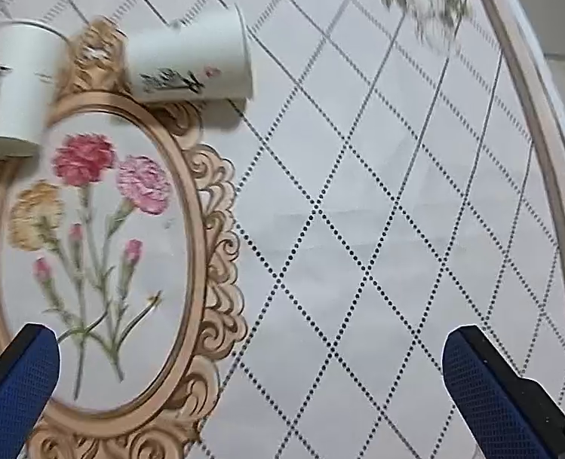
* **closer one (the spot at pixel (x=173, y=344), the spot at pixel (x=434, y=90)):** The spot at pixel (x=173, y=344)
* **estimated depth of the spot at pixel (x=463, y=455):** 0.329 metres
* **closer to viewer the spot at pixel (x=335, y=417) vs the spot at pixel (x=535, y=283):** The spot at pixel (x=335, y=417)
